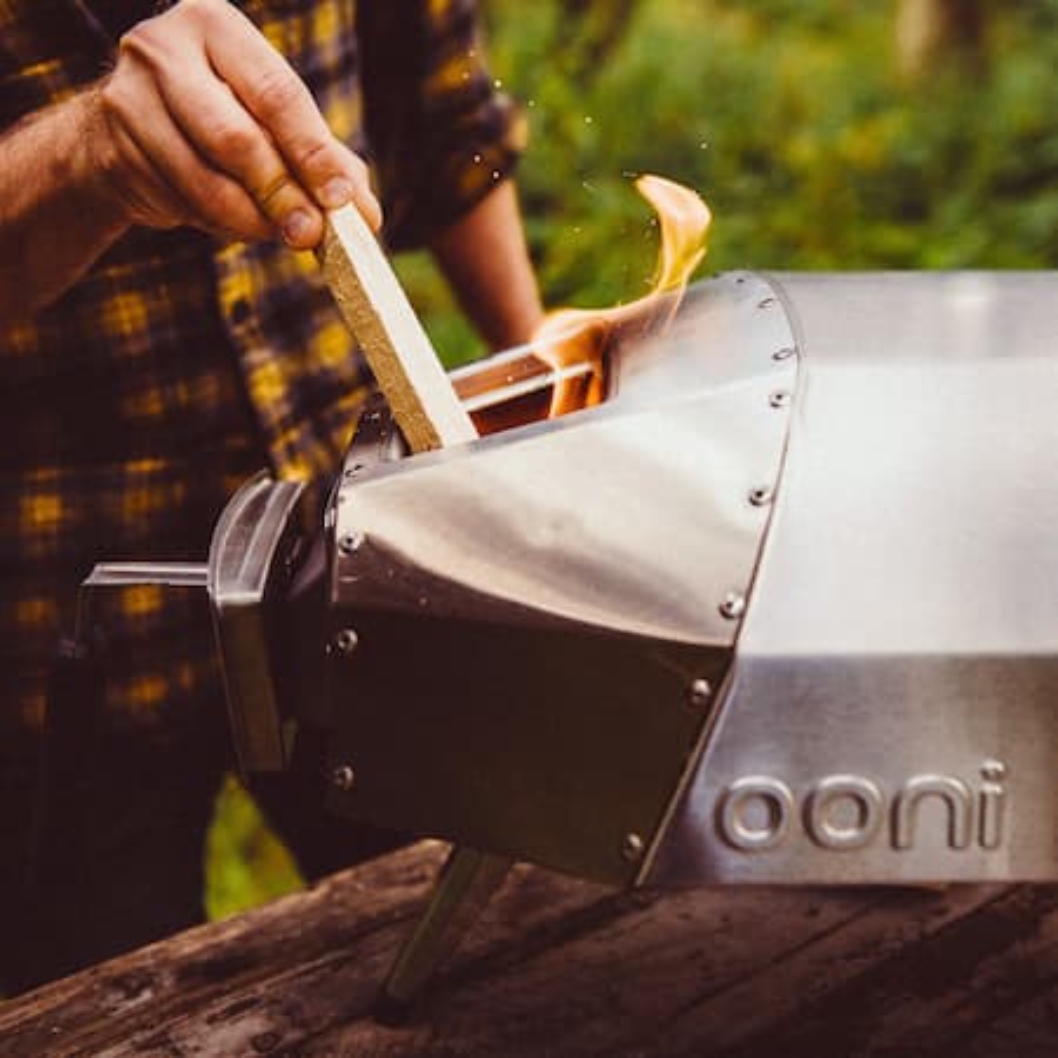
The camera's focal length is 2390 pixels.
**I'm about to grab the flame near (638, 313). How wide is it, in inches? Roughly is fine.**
2 in wide.

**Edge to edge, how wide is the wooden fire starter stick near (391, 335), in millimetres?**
About 25 mm.

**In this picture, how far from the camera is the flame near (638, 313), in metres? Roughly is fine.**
Somewhere near 1.04 m.

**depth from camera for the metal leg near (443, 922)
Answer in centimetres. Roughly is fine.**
Looks like 106 cm.

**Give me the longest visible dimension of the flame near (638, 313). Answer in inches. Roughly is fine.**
I'd put the flame near (638, 313) at 5 in.

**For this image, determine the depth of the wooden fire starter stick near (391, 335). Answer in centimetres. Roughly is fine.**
That's 97 cm.

